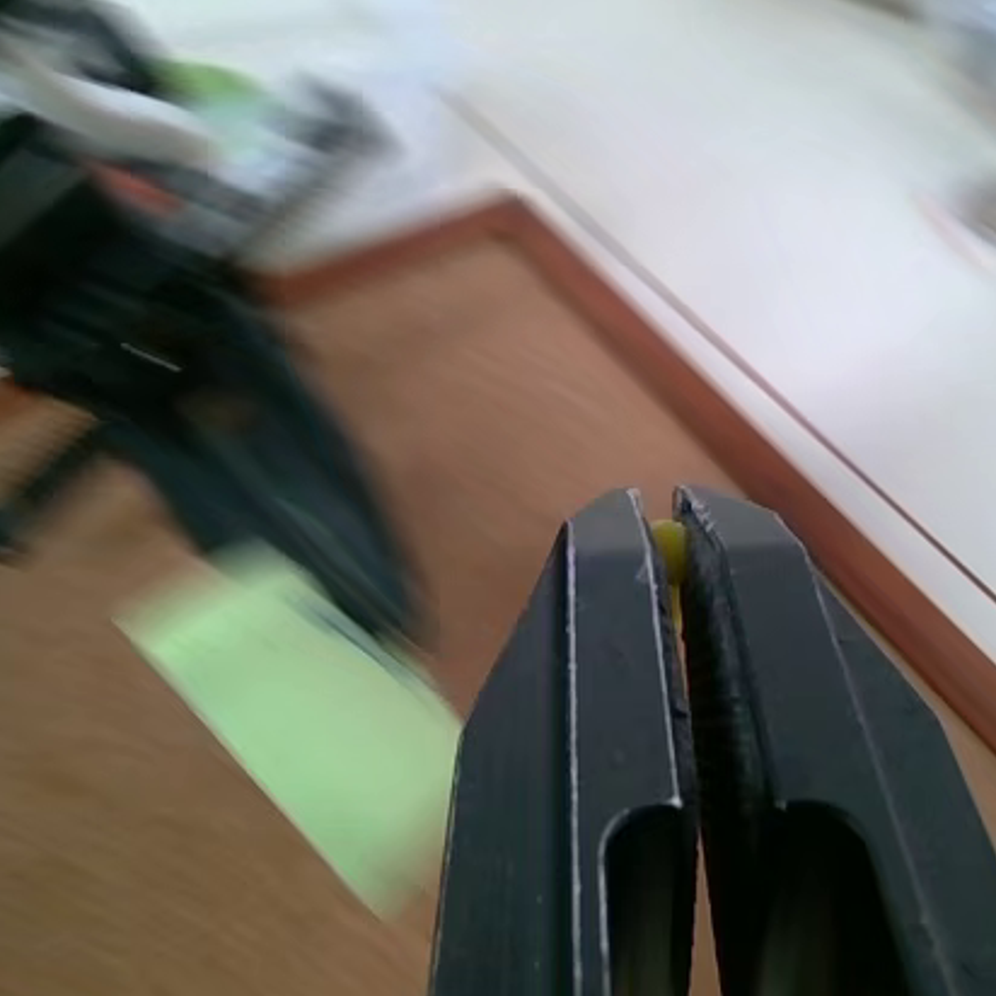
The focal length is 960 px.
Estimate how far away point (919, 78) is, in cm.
45.7
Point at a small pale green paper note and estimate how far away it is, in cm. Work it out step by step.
Position in the image: (344, 736)
Endpoints: (248, 773), (385, 651)
Apparent size = sqrt((385 - 248)^2 + (773 - 651)^2) = 183 px
True size: about 3.0 cm
Distance from the camera = focal length * true size / apparent size = 960 * 3.0 / 183 = 15.7 cm
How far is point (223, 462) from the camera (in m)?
0.172
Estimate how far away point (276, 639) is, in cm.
15.5
